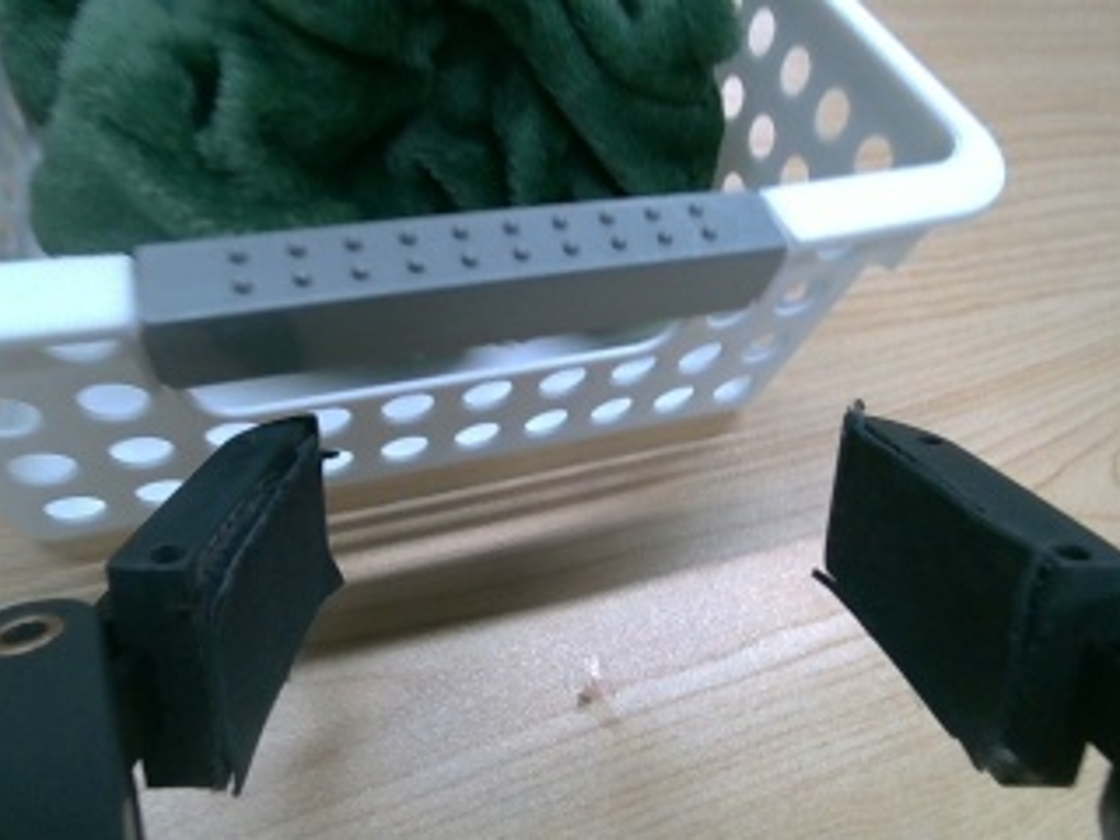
Prompt: How wide is the grey handle from the gripper's point of view?
Response: 0.016 meters

Prompt: Longest side of the grey handle — how long?
Response: 0.079 meters

Prompt: what is distance of the grey handle to the camera
Response: 0.088 meters

